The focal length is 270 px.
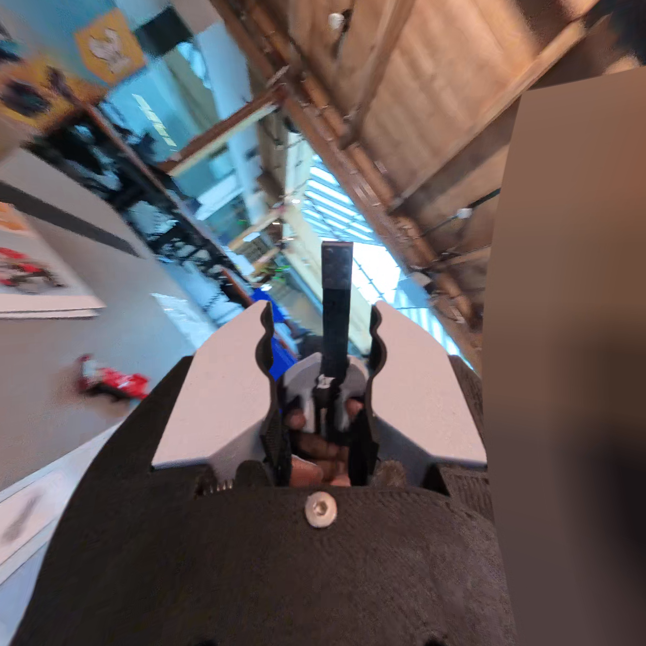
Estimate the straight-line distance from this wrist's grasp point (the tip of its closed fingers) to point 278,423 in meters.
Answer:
0.078

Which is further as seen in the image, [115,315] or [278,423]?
[115,315]

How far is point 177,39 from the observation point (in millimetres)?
3999

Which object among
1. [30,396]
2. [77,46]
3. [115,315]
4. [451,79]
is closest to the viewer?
[30,396]

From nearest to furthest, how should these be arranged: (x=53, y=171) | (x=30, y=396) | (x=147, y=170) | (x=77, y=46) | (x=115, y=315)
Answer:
1. (x=30, y=396)
2. (x=77, y=46)
3. (x=115, y=315)
4. (x=53, y=171)
5. (x=147, y=170)

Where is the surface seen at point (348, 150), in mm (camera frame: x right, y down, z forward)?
(396, -2688, 4226)

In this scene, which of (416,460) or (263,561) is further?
(416,460)

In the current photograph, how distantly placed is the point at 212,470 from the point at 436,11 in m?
3.576

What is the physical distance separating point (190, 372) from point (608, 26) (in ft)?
9.570

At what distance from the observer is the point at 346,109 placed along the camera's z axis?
3839 mm

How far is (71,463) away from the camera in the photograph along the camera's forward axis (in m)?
0.152

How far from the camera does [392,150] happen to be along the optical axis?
12.427 ft

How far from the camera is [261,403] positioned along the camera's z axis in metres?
0.074

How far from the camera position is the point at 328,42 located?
328.9 cm

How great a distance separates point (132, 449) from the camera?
6.3 centimetres

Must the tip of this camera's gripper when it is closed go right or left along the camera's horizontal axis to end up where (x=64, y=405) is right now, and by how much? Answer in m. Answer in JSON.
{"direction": "left", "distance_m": 0.164}

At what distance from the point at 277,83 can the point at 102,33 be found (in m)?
5.160

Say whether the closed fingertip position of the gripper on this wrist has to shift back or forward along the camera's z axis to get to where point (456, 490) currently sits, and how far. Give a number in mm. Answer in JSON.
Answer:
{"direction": "back", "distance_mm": 88}

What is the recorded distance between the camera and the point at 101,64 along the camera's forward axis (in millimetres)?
214

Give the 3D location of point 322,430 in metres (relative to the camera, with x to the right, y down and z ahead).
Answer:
(0.000, 0.098, 0.246)

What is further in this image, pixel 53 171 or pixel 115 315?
pixel 53 171

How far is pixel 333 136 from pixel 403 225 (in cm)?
172.0

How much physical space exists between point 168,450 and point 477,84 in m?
3.456

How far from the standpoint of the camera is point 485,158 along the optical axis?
280.0 centimetres

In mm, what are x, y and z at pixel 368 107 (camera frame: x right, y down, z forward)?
(606, -2842, 3574)

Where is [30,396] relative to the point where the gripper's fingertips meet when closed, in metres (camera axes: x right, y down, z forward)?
(-0.171, 0.052, 0.015)

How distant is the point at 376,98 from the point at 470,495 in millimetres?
4417
